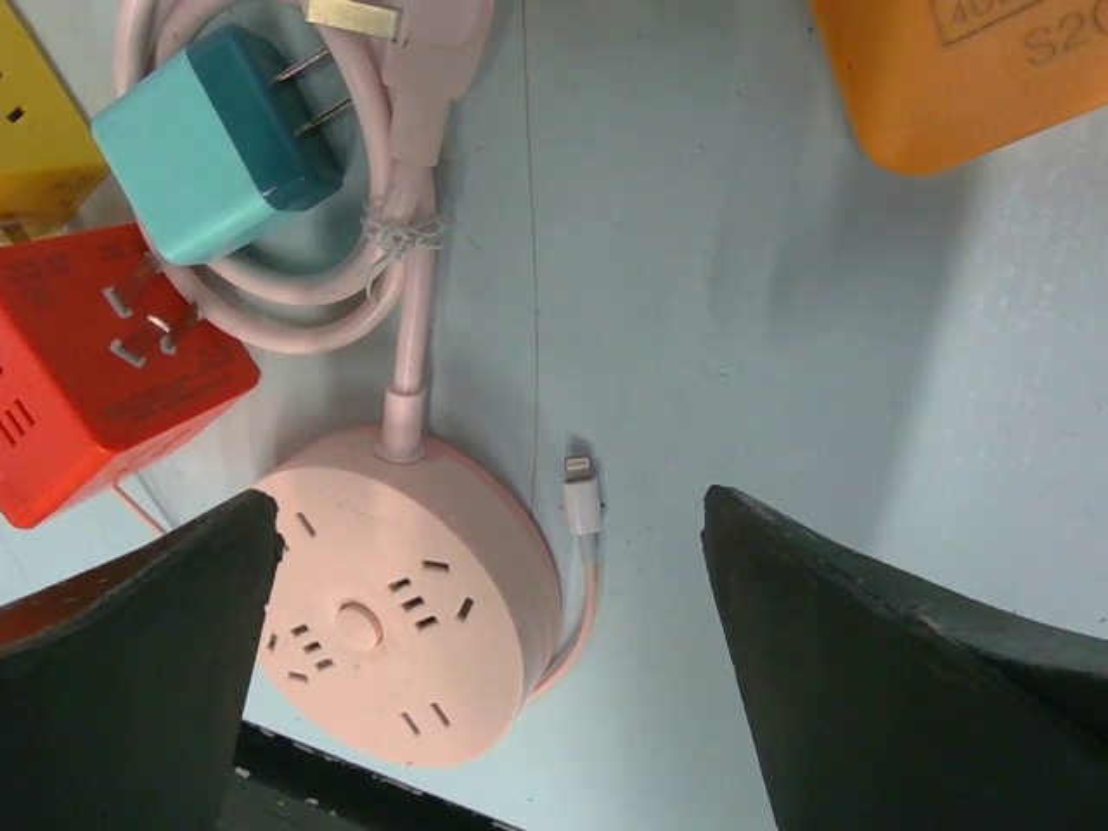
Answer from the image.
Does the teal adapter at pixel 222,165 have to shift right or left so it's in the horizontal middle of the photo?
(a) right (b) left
(a)
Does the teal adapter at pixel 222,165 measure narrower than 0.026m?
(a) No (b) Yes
(a)
